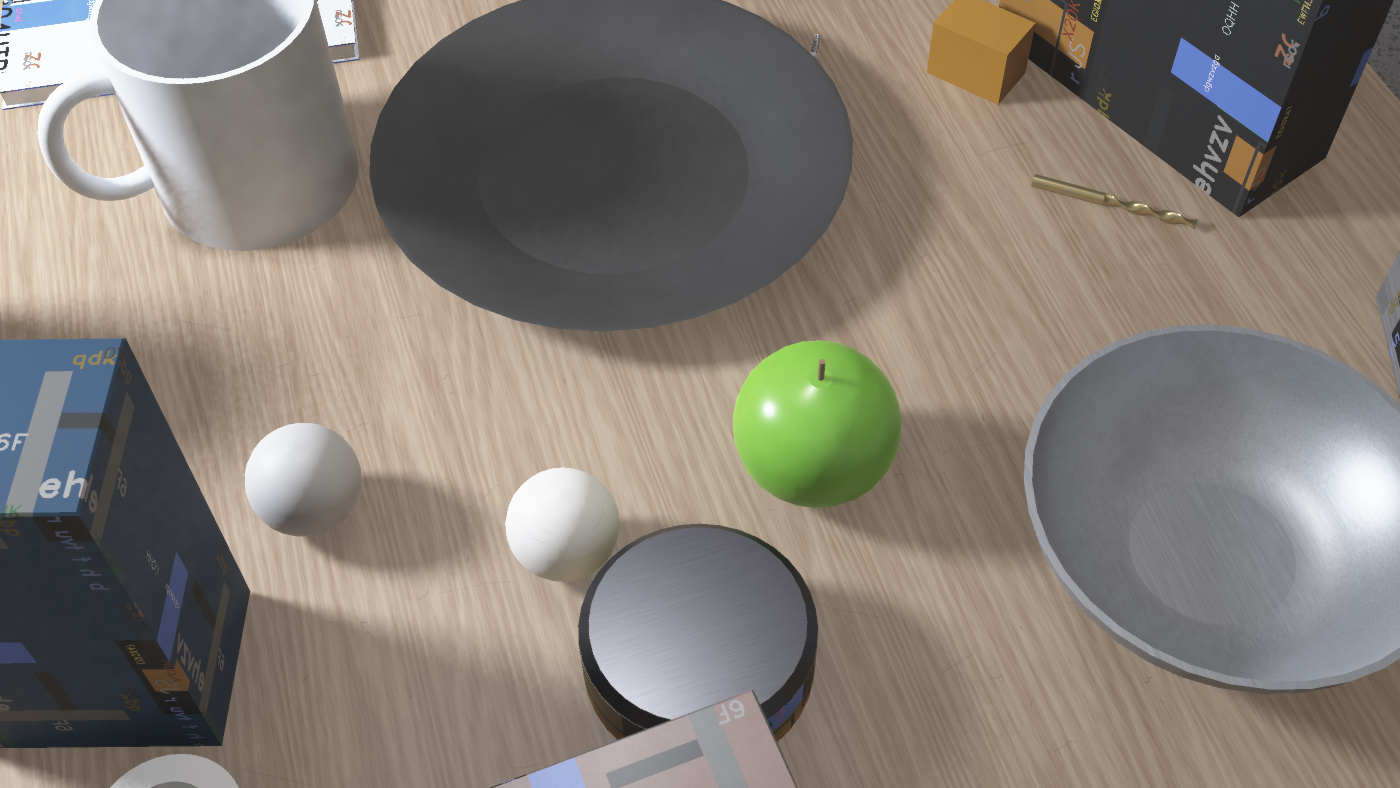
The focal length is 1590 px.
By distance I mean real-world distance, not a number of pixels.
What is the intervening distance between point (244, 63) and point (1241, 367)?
1.515 feet

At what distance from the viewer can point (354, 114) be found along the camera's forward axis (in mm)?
761

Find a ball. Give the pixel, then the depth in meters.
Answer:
[303, 479], 0.591 meters

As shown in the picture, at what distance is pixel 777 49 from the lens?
75.6 cm

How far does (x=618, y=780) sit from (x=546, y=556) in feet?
0.40

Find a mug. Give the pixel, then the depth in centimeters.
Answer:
(221,131), 65.2 centimeters

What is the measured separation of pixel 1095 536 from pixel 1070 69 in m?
0.26

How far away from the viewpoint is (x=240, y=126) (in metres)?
0.65

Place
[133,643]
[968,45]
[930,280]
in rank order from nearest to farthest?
1. [133,643]
2. [930,280]
3. [968,45]

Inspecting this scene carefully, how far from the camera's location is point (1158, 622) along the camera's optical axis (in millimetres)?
590

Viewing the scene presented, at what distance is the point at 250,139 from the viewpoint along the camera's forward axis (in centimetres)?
66.0

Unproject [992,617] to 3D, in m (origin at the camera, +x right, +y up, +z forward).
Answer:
(0.110, -0.084, 0.598)

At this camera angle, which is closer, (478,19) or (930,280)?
(930,280)

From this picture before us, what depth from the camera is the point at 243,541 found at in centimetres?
62.1

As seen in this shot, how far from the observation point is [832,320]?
68.3cm

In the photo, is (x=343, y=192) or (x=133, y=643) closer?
(x=133, y=643)

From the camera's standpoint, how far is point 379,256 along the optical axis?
70.8 cm

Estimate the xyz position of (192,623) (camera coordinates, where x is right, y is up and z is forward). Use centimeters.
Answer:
(-17.2, -7.8, 53.9)

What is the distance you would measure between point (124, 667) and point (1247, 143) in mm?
497
